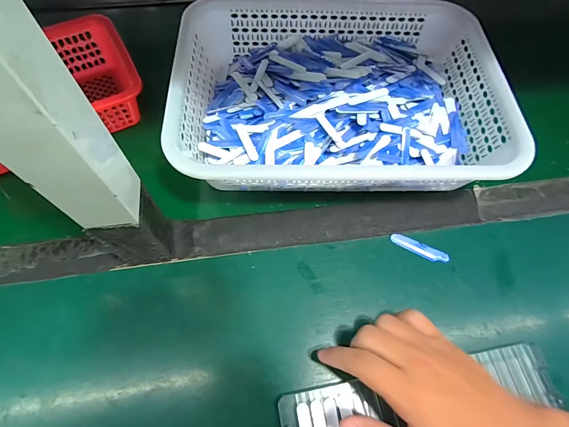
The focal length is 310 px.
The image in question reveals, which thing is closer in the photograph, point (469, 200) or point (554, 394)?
point (554, 394)

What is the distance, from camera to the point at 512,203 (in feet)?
1.228

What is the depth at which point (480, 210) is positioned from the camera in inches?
14.50

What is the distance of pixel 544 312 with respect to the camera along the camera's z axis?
0.320 metres

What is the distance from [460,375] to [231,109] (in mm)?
353

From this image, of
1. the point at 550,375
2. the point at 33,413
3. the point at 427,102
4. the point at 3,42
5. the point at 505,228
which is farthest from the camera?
the point at 427,102

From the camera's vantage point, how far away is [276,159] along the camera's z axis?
0.354m

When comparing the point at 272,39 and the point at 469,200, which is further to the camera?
the point at 272,39

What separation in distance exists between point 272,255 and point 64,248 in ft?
0.713

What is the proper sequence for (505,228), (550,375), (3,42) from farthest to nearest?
(505,228) → (550,375) → (3,42)

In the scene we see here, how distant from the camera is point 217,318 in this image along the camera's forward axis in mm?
304

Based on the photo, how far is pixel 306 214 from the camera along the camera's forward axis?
351mm

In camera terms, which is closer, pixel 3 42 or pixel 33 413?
pixel 3 42

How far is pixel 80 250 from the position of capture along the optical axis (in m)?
0.324

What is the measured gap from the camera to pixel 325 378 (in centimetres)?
28.1

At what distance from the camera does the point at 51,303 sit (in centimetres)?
29.8

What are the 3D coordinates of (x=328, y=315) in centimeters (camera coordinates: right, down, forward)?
(4.3, 10.0, 30.7)

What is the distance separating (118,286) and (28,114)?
21.3cm

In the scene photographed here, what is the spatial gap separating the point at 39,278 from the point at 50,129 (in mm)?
236

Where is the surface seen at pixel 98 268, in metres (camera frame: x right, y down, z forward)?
(-0.188, 0.056, 0.312)

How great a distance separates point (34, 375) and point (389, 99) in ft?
1.491

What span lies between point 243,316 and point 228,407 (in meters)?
0.077

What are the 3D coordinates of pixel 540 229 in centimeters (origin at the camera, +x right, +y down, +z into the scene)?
(29.0, 1.8, 36.3)
